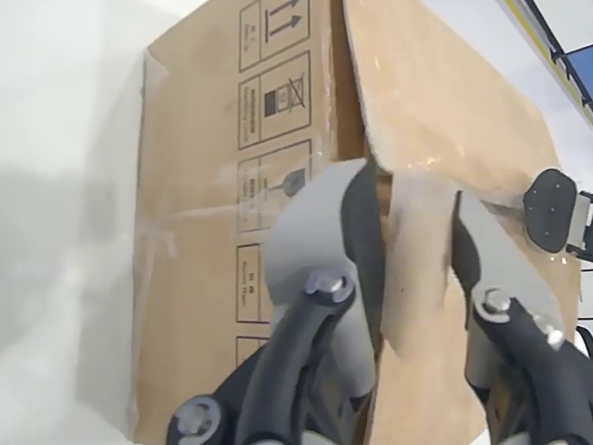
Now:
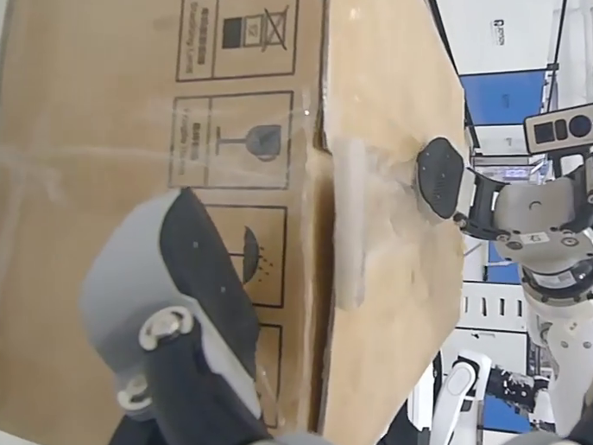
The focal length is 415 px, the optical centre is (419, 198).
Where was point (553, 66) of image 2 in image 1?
out of view
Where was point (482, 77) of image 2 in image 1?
[592, 48]
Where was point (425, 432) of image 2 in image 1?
hidden
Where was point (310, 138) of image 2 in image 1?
moved
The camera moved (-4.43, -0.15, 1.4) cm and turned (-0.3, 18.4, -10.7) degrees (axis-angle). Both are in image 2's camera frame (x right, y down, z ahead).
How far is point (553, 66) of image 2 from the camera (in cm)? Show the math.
Same point in image 1: out of view, so can't triangulate
Depth by eye ≈ 392.3 cm
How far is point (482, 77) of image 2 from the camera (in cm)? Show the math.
Same point in image 1: (592, 48)
Lens distortion: small
Without the rotation = (592, 48) rotated by (0.3, -18.4, 10.7) degrees = (473, 78)
Parallax in x = 473 - 482 = -9 px, too small to triangulate
Depth by eye ≈ 421.8 cm
